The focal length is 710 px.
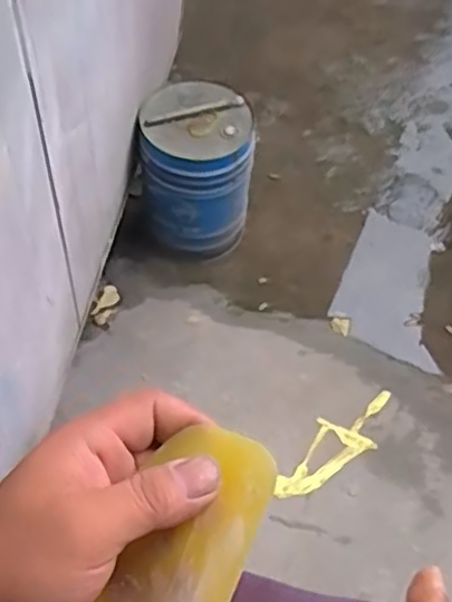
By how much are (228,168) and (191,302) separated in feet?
1.07

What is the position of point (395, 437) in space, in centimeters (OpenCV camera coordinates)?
(38.3, 31.2, 158.6)

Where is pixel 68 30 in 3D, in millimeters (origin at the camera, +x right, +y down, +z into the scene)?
(-242, -405, 1148)

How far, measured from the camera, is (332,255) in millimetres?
1908

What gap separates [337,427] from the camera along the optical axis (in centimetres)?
157.4

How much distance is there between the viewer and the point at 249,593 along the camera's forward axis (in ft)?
0.89

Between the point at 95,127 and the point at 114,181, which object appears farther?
the point at 114,181

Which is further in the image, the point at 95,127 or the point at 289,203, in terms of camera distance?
the point at 289,203

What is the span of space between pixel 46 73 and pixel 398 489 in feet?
3.29

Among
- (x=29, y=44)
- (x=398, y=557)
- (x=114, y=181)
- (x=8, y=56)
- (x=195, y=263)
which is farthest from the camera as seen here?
(x=195, y=263)

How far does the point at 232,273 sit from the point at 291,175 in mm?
389

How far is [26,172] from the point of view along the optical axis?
3.243 ft

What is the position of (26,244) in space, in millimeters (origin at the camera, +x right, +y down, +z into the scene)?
(-289, -78, 1035)

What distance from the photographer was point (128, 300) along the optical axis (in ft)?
5.88

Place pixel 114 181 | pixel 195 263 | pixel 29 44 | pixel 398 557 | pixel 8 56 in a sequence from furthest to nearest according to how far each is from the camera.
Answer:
pixel 195 263 → pixel 114 181 → pixel 398 557 → pixel 29 44 → pixel 8 56

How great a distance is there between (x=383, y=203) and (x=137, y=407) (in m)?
1.83

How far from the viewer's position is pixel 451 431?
1612mm

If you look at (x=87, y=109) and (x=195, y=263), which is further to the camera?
(x=195, y=263)

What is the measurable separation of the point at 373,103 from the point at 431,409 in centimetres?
103.0

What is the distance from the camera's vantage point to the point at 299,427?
155.9cm

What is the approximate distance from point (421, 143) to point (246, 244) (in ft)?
2.12

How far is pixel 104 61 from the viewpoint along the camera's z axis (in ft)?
4.49

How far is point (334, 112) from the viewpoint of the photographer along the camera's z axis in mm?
2243
